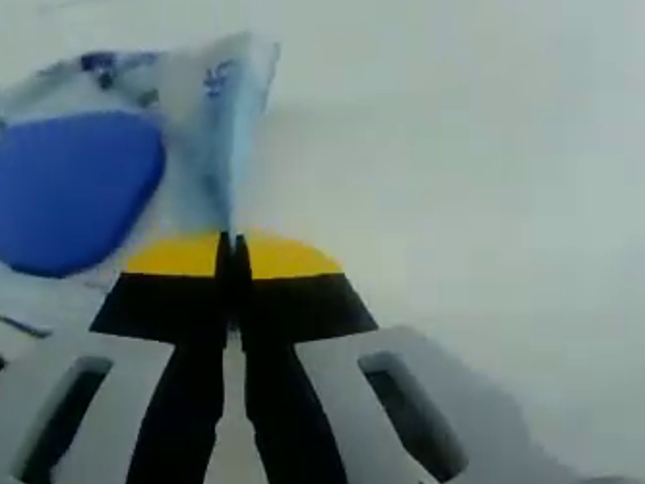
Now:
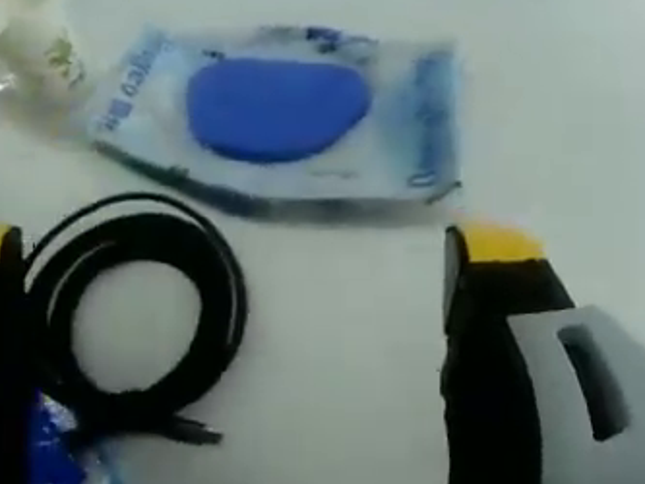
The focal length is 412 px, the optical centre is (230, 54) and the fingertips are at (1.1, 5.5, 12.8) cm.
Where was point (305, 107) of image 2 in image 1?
[89, 182]
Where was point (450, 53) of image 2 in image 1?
[241, 60]
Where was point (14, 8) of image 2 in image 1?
out of view
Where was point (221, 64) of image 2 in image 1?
[2, 138]
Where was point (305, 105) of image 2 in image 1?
[89, 179]
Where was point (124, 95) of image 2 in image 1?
out of view
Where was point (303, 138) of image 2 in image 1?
[90, 231]
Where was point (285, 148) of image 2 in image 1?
[72, 252]
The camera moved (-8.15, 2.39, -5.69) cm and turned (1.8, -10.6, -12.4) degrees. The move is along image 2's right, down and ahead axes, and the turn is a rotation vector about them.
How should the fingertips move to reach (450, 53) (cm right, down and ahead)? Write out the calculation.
Match in image 1: (241, 60)
Lens distortion: too large to triangulate
Depth ≈ 19.7 cm
Right of the camera ≈ 11.7 cm
Down from the camera ≈ 0.0 cm
From the fingertips = (right, down, depth) - fingertips = (11.7, 0.0, 19.7) - (1.1, 5.5, 12.8) = (10.6, -5.5, 6.9) cm
Between the fingers? no
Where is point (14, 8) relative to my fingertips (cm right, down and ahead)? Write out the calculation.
Match in image 1: out of view, so can't triangulate
Depth ≈ 26.9 cm
Right of the camera ≈ -15.7 cm
Down from the camera ≈ -3.3 cm
From the fingertips = (right, down, depth) - fingertips = (-15.7, -3.3, 26.9) - (1.1, 5.5, 12.8) = (-16.8, -8.8, 14.1) cm
Between the fingers? no
